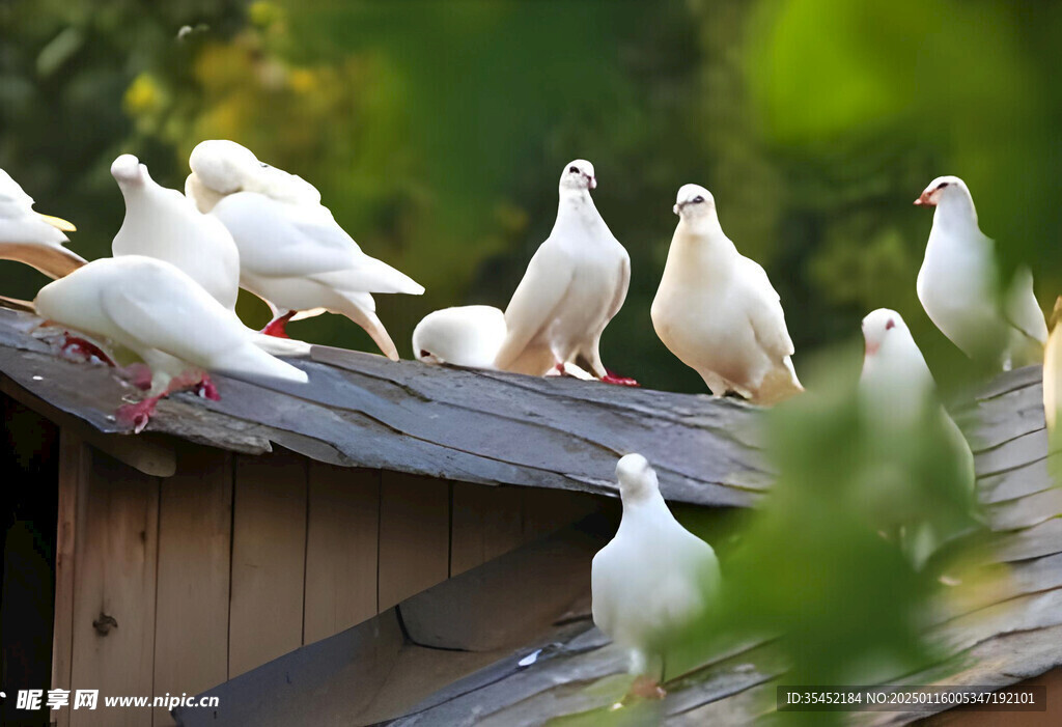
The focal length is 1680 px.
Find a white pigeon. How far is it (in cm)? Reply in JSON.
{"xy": [160, 325], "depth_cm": 191.0}
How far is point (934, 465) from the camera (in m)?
0.964
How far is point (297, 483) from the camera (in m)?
2.122
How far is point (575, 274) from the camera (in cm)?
213.7
